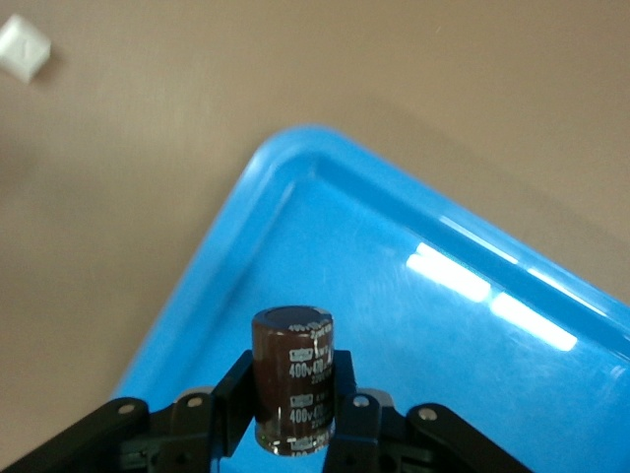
The brown capacitor at 292,377 or point 100,87, which one's closer?

the brown capacitor at 292,377

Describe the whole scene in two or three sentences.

A black gripper holds a brown cylindrical capacitor with pale printed markings over a shiny blue tray. The tray rests on a plain tan surface, and bright light reflects off its right side. A small, blurry white block sits at the top left.

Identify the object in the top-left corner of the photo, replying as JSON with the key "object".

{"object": "small white block, blurry and partly cut off"}

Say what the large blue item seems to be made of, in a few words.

Smooth, glossy plastic

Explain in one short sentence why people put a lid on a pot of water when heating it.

A lid traps heat and steam, so the water boils sooner.

